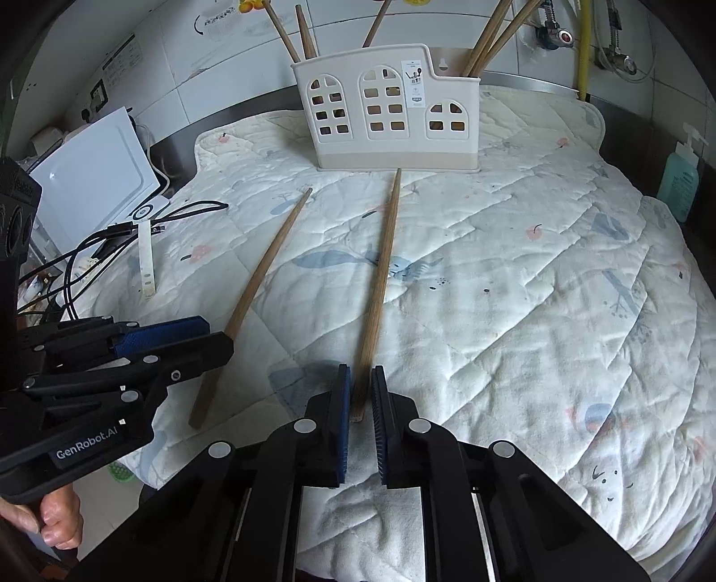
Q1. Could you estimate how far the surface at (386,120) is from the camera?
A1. Roughly 9.2 inches from the viewpoint.

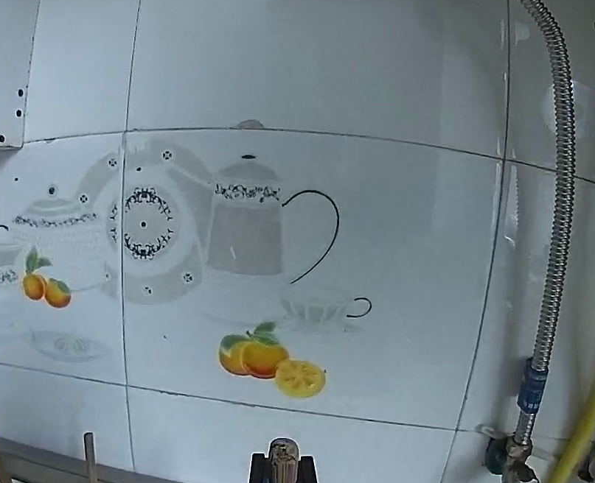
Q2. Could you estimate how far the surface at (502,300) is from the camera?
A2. Roughly 14.4 inches from the viewpoint.

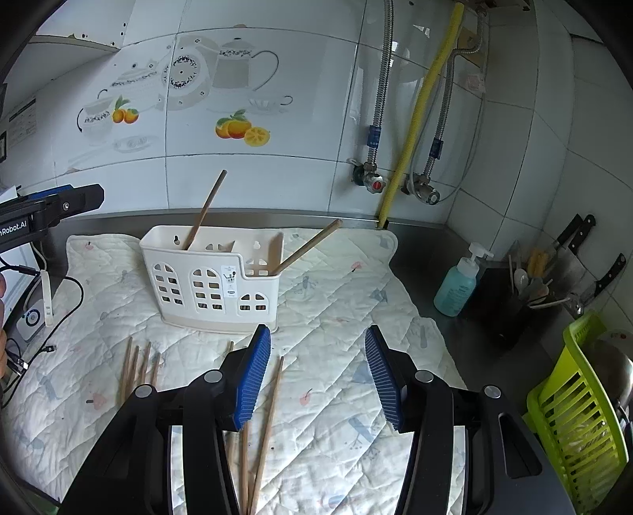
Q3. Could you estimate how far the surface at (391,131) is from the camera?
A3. Roughly 16.2 inches from the viewpoint.

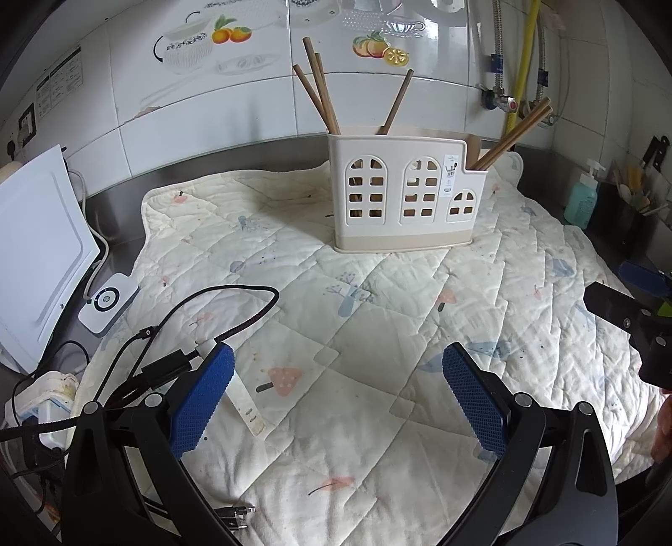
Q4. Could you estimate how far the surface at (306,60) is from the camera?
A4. Roughly 12.1 inches from the viewpoint.

